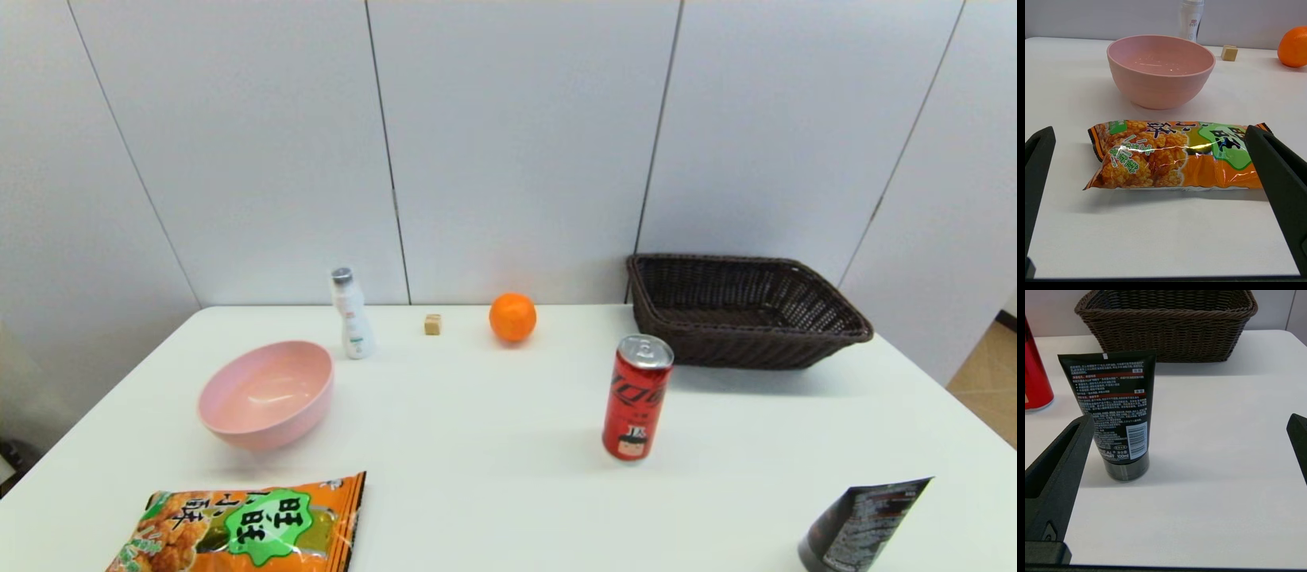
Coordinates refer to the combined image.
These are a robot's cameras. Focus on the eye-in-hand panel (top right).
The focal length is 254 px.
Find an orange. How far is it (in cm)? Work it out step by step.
Position in the image: (1301, 45)
Edge pixels: (1296, 67), (1304, 26)
Size in the image = sqrt((1304 - 1296)**2 + (67 - 26)**2) = 42 px
True size ~ 7.8 cm
Depth = focal length * true size / size in the image = 254 * 7.8 / 42 = 47.2 cm
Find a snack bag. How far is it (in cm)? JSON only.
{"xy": [1177, 154], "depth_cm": 23.5}
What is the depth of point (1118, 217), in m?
0.231
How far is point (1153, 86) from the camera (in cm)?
30.4
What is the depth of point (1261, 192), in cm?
25.9
